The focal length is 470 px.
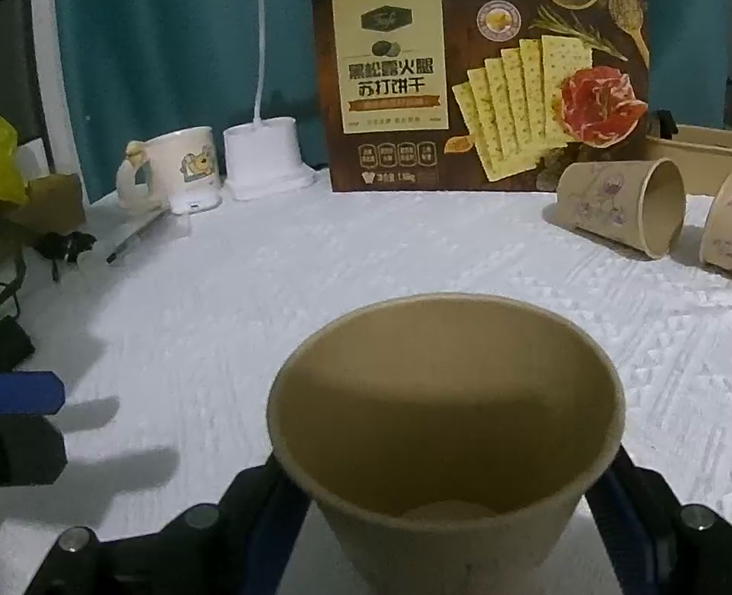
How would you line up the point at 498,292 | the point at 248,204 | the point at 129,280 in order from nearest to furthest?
the point at 498,292 → the point at 129,280 → the point at 248,204

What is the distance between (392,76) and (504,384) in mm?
395

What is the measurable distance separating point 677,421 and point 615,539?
12.7cm

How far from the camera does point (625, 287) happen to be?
26.7cm

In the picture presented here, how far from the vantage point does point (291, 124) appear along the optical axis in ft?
1.819

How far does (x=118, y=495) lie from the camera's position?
0.178 meters

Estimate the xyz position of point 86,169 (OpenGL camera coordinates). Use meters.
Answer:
(-0.462, 0.201, -0.647)

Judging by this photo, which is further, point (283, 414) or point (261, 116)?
point (261, 116)

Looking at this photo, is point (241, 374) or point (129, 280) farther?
point (129, 280)

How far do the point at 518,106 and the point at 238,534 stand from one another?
43.4cm

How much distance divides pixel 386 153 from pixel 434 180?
5.8 centimetres

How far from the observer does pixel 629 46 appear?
0.343 meters

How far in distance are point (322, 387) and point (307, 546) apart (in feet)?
0.260

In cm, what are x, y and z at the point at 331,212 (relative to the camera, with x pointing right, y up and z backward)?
(-3.4, 8.3, -45.6)

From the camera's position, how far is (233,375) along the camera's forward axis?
0.247 metres

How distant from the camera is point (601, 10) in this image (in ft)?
1.098

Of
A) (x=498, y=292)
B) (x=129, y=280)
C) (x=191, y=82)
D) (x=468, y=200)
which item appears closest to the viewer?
(x=498, y=292)

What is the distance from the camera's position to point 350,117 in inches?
18.33

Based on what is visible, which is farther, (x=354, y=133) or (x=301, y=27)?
(x=301, y=27)

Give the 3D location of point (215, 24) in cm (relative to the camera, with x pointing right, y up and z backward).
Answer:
(-22.3, 37.0, -55.0)

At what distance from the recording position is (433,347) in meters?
0.122

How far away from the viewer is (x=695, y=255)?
0.952 ft

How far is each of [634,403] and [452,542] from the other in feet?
0.519
